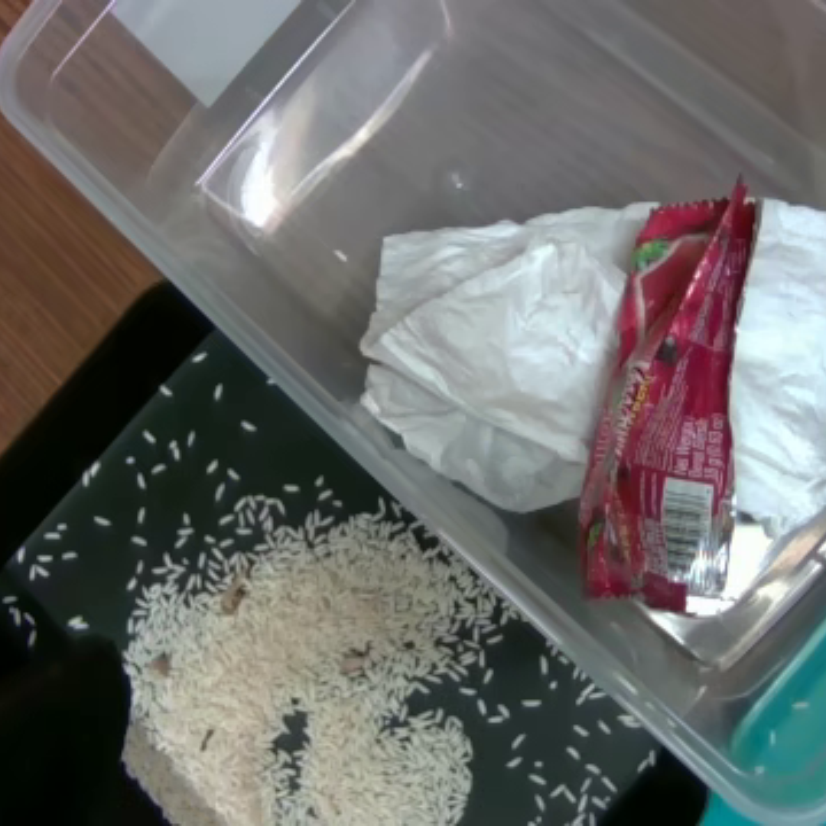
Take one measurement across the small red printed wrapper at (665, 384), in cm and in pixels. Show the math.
Real span ≈ 12.9 cm
Endpoints: (648, 604), (680, 206)
Span in pixels = √((680 - 648)² + (604 - 206)²) = 399 px
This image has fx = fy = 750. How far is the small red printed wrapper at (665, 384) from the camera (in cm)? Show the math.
Depth = focal length × real span / span in pixels = 750 × 12.9 / 399 = 24.2 cm
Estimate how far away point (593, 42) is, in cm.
30.4
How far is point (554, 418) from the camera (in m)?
0.238
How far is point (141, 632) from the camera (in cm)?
30.7
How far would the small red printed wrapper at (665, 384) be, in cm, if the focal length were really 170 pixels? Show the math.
Depth = focal length × real span / span in pixels = 170 × 12.9 / 399 = 5.5 cm
